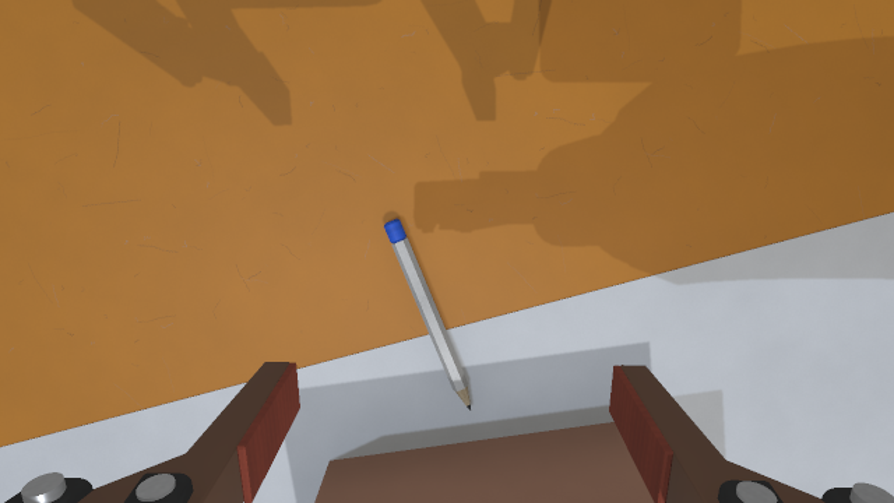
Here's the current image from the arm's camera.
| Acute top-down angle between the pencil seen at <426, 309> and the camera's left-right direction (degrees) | 68 |
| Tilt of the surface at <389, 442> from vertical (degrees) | 90 |
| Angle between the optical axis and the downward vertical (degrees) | 9 |
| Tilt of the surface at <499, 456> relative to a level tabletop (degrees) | 90 |
